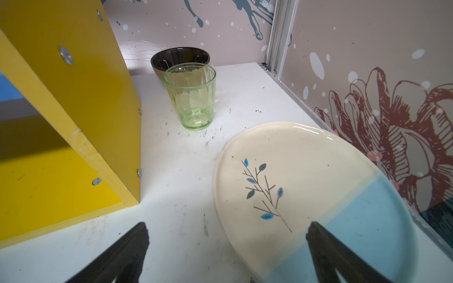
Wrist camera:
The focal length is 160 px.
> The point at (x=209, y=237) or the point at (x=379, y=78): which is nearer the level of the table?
The one that's lower is the point at (x=209, y=237).
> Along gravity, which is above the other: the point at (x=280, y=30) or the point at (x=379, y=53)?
Of the point at (x=280, y=30) and the point at (x=379, y=53), the point at (x=379, y=53) is higher.
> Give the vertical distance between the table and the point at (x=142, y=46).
Measured up from the table, the point at (x=142, y=46) is at 3.7 cm.
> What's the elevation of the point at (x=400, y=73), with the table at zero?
Measured up from the table, the point at (x=400, y=73) is at 9.0 cm.
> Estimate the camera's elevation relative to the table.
The lens's height over the table is 18.1 cm.
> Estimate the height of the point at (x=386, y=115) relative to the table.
Measured up from the table, the point at (x=386, y=115) is at 3.5 cm.
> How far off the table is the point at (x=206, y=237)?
The point at (x=206, y=237) is 0.0 cm above the table.
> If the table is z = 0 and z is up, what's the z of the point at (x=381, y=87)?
Relative to the table, the height of the point at (x=381, y=87) is 6.4 cm.
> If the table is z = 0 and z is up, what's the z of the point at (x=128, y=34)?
Measured up from the table, the point at (x=128, y=34) is at 6.4 cm.
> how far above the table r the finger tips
The fingertips are 7.7 cm off the table.
